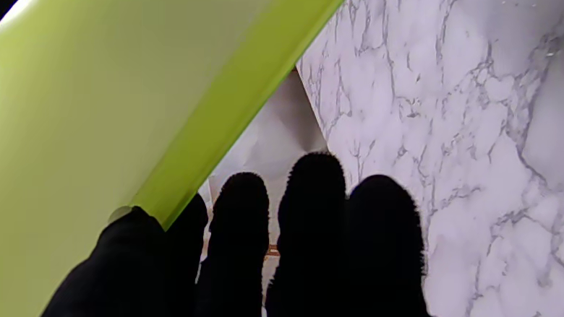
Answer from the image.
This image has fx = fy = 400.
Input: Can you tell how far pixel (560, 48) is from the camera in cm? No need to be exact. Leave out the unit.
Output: 25
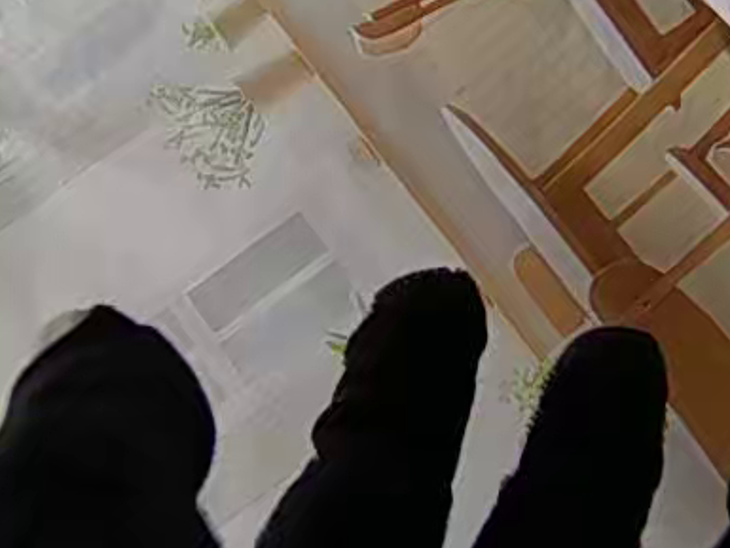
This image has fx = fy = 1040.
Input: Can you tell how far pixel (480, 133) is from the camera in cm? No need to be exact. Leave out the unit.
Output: 71
